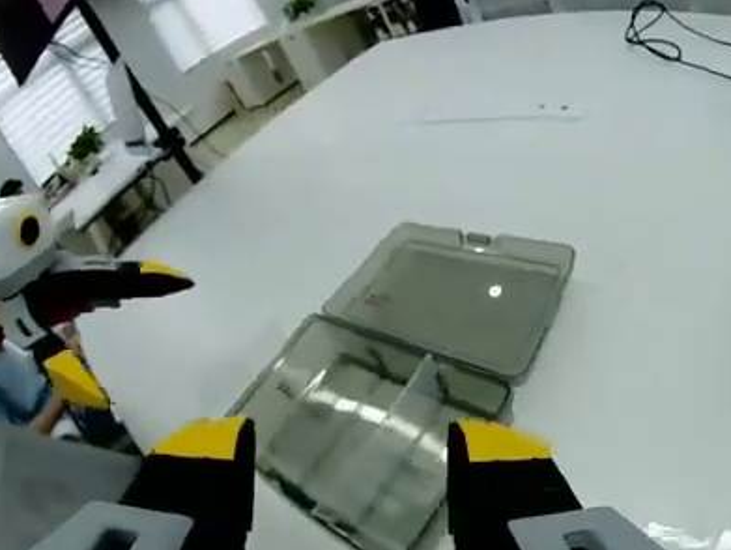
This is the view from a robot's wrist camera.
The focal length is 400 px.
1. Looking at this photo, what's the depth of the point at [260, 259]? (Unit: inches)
Close to 18.6 inches.
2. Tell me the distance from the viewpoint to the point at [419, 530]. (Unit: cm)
15.8 centimeters or so.
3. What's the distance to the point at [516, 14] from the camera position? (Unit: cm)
The camera is 151.2 centimeters from the point at [516, 14].
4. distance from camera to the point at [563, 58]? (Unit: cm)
55.2 centimeters or so.
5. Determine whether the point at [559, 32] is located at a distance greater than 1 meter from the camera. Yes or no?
No.
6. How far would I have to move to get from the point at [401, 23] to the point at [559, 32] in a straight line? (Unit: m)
Somewhere around 3.620 meters.
